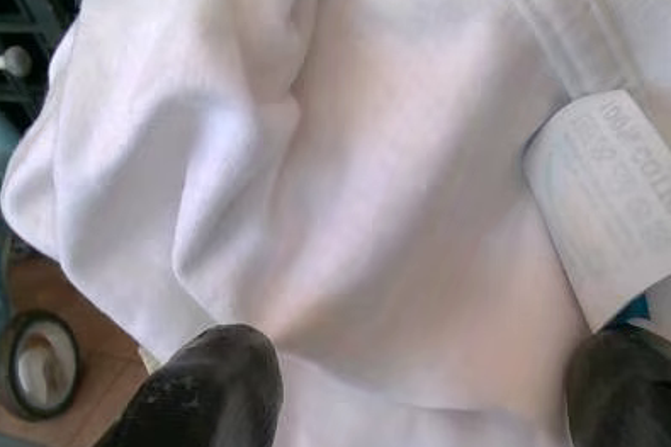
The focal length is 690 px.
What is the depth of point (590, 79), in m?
0.093
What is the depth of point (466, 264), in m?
0.106
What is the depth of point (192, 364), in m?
0.084
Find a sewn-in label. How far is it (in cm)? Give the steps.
Location: (617, 203)
Endpoints: (550, 120), (659, 282)
Size in pixels = √((659 − 550)² + (282 − 120)²) = 195 px
True size ≈ 2.7 cm
Depth = focal length × true size / size in pixels = 690 × 2.7 / 195 = 9.6 cm
